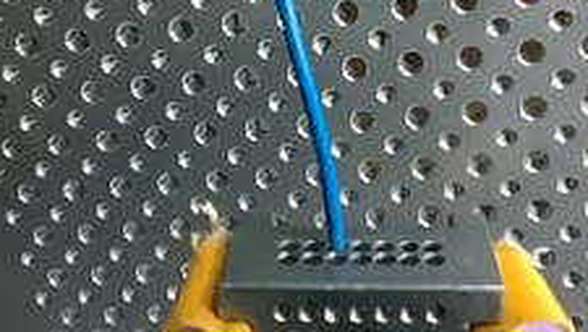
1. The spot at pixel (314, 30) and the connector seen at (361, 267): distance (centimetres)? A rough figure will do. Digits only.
17
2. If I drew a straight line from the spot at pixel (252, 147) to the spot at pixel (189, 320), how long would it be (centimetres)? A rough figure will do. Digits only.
18
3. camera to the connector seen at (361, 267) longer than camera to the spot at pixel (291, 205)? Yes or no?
No.
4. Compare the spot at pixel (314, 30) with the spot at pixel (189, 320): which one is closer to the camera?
spot at pixel (189, 320)
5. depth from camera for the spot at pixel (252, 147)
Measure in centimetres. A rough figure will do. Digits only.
30
